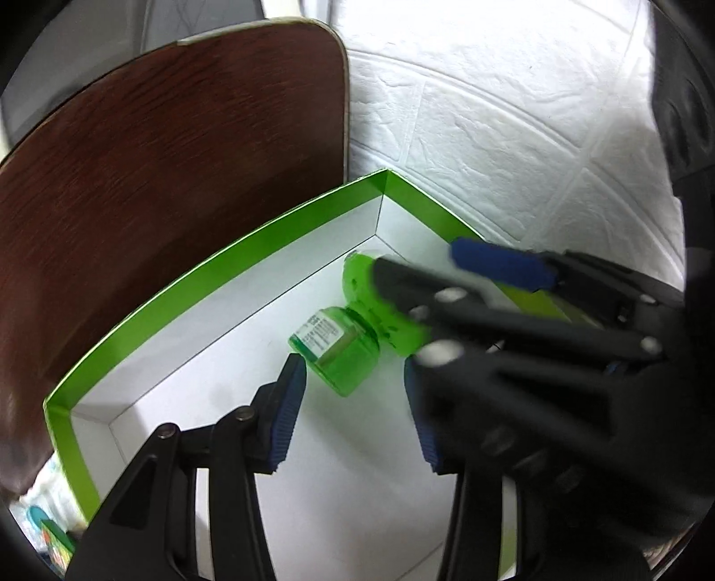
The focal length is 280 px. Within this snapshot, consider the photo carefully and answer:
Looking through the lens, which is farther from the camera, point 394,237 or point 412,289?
point 394,237

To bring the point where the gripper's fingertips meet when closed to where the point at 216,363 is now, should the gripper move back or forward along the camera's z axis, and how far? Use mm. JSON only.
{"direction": "forward", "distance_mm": 26}

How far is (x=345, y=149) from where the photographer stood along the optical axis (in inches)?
6.40

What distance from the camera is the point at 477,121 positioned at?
4.59 inches

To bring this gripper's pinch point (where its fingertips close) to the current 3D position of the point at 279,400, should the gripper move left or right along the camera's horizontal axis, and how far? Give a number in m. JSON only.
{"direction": "left", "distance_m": 0.026}

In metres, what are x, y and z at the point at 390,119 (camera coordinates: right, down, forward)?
(0.021, -0.114, 0.154)

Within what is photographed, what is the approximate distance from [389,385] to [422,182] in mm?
135

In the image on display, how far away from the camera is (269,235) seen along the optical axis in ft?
0.452

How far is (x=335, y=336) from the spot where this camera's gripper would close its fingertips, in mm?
19

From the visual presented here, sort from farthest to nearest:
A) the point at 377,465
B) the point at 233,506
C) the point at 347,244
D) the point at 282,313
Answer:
the point at 347,244
the point at 282,313
the point at 377,465
the point at 233,506

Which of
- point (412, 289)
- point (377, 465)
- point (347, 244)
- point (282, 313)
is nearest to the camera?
point (412, 289)

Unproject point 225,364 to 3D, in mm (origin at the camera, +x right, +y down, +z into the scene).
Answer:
(-85, 46, 157)

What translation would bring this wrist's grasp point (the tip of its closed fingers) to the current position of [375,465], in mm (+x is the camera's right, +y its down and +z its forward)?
(10, 66, 6)

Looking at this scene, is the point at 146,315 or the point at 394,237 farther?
the point at 394,237

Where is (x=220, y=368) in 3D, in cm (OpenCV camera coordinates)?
(-8.9, 4.9, 15.5)

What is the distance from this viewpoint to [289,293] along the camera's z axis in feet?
0.610

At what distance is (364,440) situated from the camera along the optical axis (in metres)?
0.144

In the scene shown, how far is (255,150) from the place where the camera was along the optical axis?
0.118 meters

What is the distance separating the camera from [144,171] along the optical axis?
7.9 cm

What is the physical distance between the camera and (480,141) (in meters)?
0.124

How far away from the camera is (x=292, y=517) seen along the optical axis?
4.49 inches

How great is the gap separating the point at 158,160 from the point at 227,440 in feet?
0.355

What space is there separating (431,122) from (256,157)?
0.335ft

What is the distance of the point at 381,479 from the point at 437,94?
22.3 cm

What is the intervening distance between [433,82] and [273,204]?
11.9cm

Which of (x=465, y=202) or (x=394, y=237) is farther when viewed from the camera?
(x=394, y=237)

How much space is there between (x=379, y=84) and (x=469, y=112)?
2.51 inches
